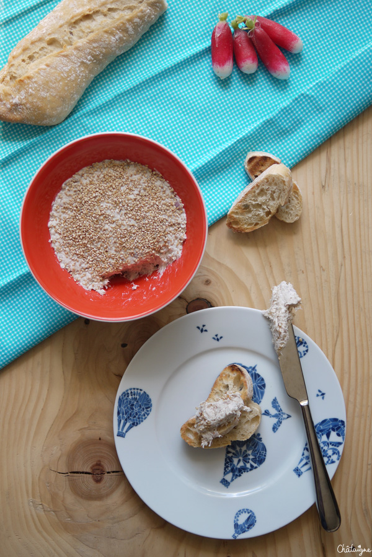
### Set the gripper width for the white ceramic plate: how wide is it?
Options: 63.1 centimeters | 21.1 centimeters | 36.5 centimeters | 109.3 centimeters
21.1 centimeters

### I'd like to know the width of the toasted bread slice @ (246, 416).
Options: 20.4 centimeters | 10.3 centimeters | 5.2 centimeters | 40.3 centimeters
5.2 centimeters

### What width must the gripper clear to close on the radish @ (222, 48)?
1.9 centimeters

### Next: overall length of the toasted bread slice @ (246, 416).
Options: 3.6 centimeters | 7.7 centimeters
7.7 centimeters

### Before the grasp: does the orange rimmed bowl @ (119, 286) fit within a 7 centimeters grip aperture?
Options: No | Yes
No

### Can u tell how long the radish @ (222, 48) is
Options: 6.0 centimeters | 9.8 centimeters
6.0 centimeters

